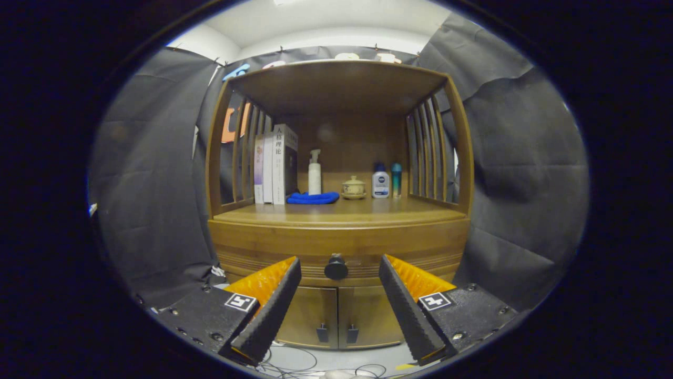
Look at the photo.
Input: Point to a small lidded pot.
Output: (353, 187)
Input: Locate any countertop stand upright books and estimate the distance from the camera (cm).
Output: (276, 163), 45.1 centimetres
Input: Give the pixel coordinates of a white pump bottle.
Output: (314, 172)
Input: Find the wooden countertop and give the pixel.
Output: (336, 213)
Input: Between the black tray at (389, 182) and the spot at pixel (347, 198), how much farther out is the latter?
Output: I can't tell, because I don't see any black tray.
